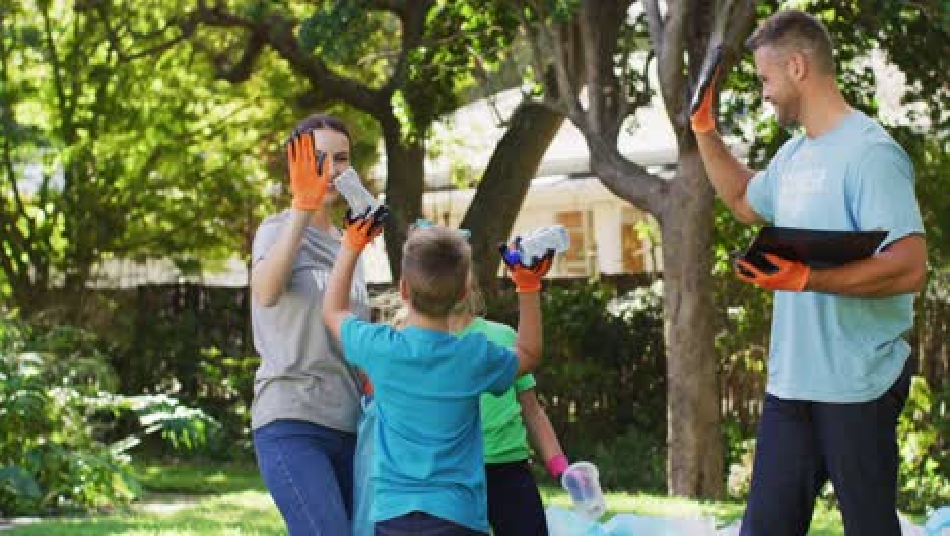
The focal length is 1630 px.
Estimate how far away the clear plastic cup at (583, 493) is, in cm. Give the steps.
Edge pixels: (579, 461), (591, 519)
Real size ≈ 19.6 cm
Size in the image = sqrt((591 - 579)^2 + (519 - 461)^2) = 59 px
Depth = focal length * real size / size in the image = 1630 * 19.6 / 59 = 541.5 cm
